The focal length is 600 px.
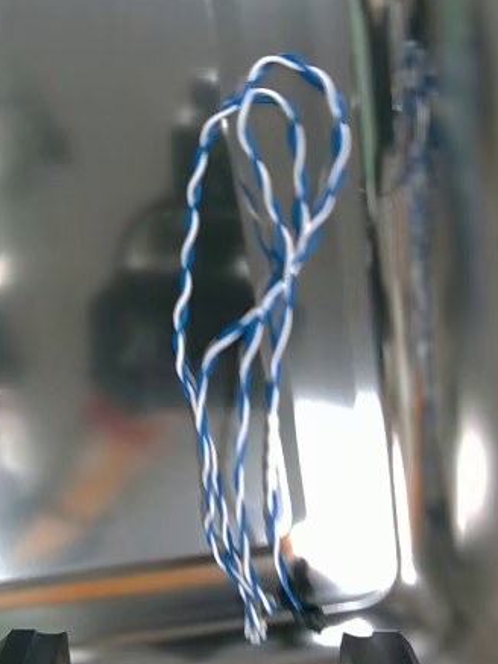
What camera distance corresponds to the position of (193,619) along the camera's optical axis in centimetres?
17.0

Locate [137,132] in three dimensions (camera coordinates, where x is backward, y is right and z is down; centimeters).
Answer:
(-13.2, -2.5, -4.4)

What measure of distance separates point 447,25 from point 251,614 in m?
0.15

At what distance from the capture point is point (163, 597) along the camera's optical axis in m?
0.17

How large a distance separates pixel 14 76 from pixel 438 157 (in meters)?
0.09

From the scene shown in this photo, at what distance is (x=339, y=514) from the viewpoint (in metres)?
0.16

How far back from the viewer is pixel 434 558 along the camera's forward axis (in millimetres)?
160

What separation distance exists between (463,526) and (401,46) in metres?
0.11

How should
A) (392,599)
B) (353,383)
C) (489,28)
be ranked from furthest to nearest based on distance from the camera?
(392,599)
(353,383)
(489,28)

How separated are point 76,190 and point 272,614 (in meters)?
0.13

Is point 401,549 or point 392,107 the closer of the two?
point 392,107

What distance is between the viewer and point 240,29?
0.13m

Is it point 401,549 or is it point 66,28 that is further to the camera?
point 401,549

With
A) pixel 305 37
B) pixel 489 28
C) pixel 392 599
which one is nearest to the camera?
pixel 489 28

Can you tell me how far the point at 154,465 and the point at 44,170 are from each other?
0.254 feet

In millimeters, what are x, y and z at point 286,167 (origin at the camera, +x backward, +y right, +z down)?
(-136, 8, -36)

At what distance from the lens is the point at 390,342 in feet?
0.48

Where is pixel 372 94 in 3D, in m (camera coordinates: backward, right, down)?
(-0.132, 0.026, -0.051)

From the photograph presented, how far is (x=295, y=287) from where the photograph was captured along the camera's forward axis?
143 mm

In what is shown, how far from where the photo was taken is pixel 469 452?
13.6 centimetres

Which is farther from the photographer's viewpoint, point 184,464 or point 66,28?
point 184,464

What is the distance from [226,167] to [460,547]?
0.11 m

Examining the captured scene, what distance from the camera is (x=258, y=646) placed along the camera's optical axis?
17.1cm
